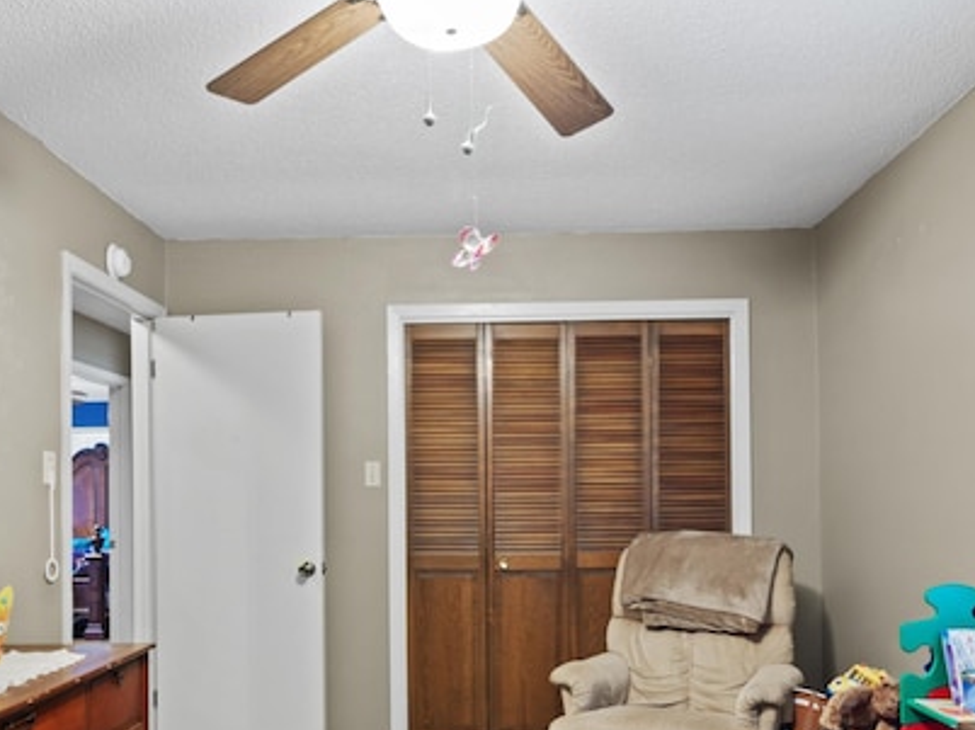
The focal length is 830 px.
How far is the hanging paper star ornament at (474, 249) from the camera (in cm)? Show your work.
Edge pixels: (476, 226), (460, 269)
Real size: about 14.3 cm
Apparent size = sqrt((476 - 460)^2 + (269 - 226)^2) = 46 px
Depth = focal length * real size / apparent size = 830 * 14.3 / 46 = 258.0 cm
